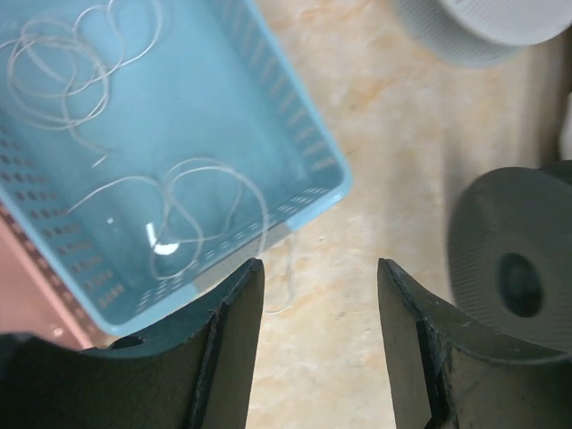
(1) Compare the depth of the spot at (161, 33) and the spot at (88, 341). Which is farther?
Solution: spot at (161, 33)
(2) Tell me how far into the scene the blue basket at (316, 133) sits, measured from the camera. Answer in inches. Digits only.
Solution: 12.0
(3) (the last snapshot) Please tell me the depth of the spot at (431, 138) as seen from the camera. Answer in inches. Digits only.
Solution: 15.8
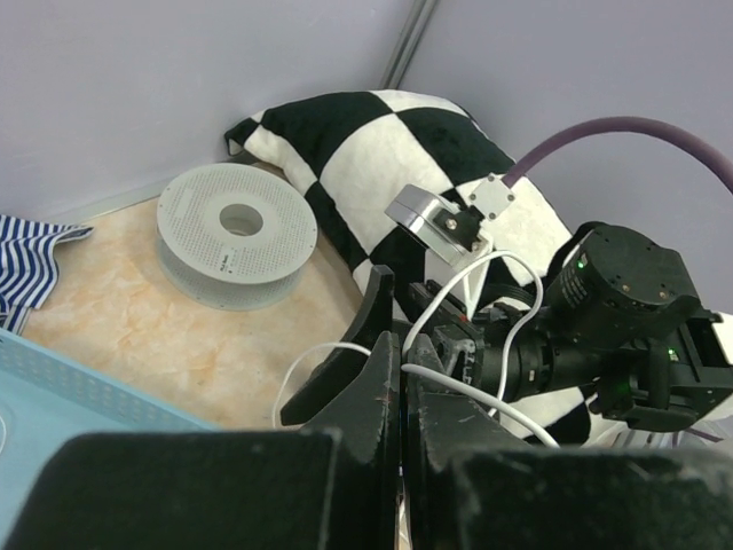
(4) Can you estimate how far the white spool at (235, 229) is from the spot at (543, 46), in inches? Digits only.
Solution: 21.7
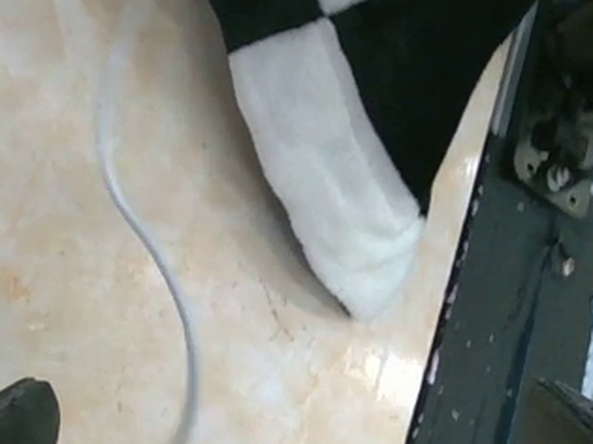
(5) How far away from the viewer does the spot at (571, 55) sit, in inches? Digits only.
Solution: 19.3
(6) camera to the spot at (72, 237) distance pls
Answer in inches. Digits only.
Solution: 12.6
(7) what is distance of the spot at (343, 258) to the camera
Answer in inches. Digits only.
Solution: 14.0
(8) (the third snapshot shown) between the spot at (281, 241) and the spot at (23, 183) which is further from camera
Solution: spot at (281, 241)
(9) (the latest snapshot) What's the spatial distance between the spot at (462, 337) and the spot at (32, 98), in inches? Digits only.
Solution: 9.7
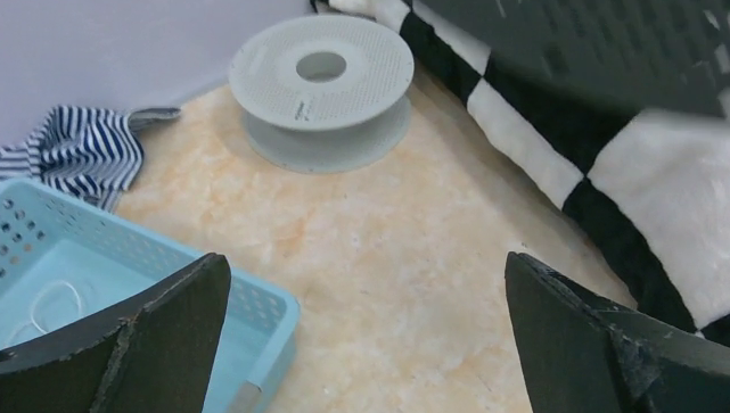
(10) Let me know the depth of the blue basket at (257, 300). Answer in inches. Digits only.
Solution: 14.4
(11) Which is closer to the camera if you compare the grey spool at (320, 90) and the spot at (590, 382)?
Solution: spot at (590, 382)
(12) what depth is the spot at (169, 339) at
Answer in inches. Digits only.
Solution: 4.1
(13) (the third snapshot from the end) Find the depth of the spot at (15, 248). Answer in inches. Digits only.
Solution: 21.8
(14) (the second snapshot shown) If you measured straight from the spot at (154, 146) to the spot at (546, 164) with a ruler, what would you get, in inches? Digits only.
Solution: 24.4
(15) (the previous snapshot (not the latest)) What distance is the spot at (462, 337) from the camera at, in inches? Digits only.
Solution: 17.0
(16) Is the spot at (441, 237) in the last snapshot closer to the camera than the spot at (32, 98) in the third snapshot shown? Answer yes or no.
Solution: no
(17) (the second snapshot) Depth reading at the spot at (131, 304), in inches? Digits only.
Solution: 24.1
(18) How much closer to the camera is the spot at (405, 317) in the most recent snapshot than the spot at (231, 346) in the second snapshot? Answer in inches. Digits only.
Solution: 8.0
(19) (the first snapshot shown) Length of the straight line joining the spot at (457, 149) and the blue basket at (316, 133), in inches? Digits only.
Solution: 7.6
